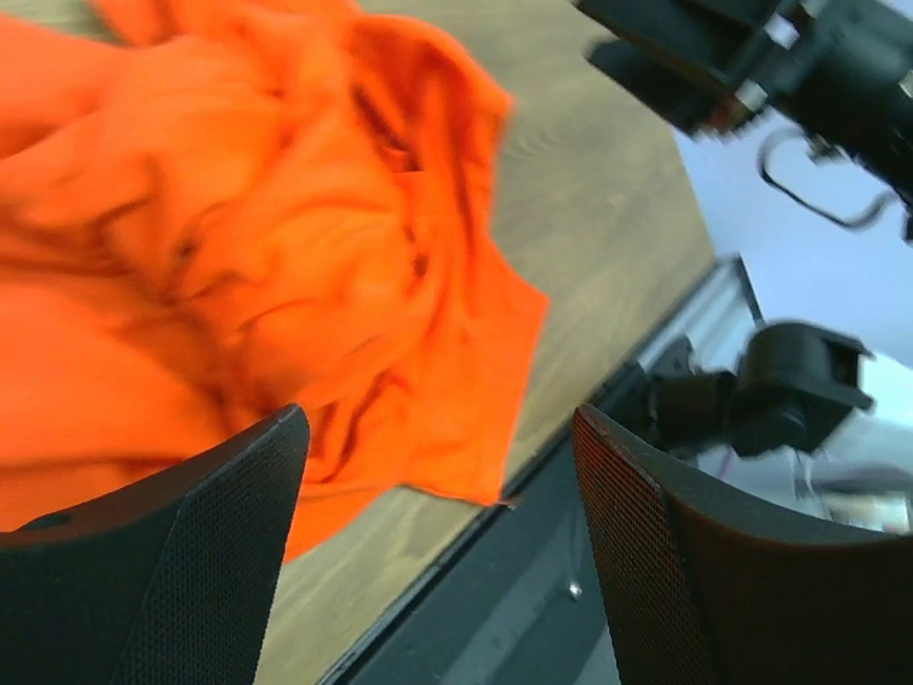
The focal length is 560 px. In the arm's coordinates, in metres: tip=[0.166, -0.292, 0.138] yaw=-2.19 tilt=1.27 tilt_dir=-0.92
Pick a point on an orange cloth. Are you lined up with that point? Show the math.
Orange cloth: at (243, 243)
Going straight down, the gripper lands at: (245, 451)
Gap right in the image ≈ -0.034 m
Gap up in the image ≈ 0.062 m
Image right, in the arm's axes = (cos(yaw), sin(yaw)) = (cos(-2.19), sin(-2.19)) = (-0.580, -0.814)
Image up, in the arm's axes = (-sin(yaw), cos(yaw)) = (0.814, -0.580)
Move = gap right * image right + gap up * image up = -0.034 * (-0.580, -0.814) + 0.062 * (0.814, -0.580) = (0.070, -0.008) m
Goal = tip + move = (0.166, -0.292) + (0.070, -0.008) = (0.236, -0.300) m
Distance to move = sqrt(0.070^2 + (-0.008)^2) = 0.070 m
Lined up (within 0.02 m)? 0.070 >= 0.02, so no
